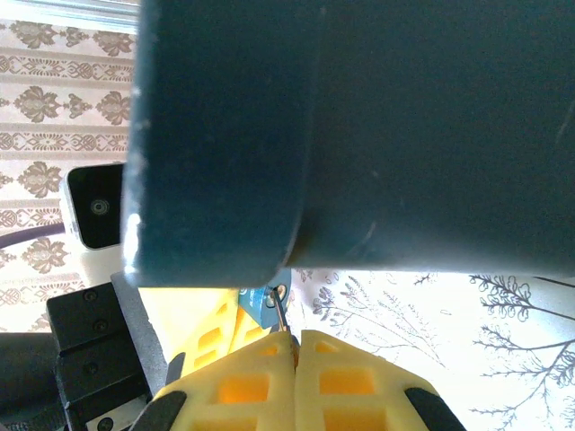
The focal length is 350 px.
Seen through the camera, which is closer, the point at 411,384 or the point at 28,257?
the point at 411,384

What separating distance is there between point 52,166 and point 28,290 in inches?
9.21

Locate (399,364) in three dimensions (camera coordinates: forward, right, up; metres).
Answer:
(0.140, 0.044, -0.060)

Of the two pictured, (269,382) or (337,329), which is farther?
(337,329)

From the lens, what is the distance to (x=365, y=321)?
162 mm

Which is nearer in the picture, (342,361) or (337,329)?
(342,361)

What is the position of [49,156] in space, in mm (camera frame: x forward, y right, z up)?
(658, -456, 111)

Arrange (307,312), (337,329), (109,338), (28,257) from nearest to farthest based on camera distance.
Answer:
(109,338) < (337,329) < (307,312) < (28,257)

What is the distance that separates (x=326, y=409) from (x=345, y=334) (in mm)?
129

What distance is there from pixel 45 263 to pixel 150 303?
2.218ft

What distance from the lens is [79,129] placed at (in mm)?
676

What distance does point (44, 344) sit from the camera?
20.5 centimetres

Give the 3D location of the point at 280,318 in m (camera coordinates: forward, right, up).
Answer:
(0.136, -0.004, -0.040)

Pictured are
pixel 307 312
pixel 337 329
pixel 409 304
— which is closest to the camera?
pixel 409 304

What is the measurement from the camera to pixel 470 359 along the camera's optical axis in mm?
107

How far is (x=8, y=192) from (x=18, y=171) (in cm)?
4.3

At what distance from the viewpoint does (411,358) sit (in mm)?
132

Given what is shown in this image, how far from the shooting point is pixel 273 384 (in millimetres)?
65

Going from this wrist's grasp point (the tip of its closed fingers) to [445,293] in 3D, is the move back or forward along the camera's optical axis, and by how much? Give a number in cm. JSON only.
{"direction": "forward", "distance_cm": 2.2}

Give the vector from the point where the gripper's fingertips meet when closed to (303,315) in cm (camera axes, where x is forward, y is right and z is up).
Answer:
(13.9, 0.7, -3.1)

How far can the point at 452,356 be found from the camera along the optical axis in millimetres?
113

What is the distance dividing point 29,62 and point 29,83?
39mm

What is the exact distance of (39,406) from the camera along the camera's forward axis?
0.186 m

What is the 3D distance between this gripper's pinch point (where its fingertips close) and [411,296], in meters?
0.058

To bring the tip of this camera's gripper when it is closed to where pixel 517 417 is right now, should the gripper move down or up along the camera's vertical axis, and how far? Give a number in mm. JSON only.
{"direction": "down", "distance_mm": 19}

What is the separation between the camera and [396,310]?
14.0 cm
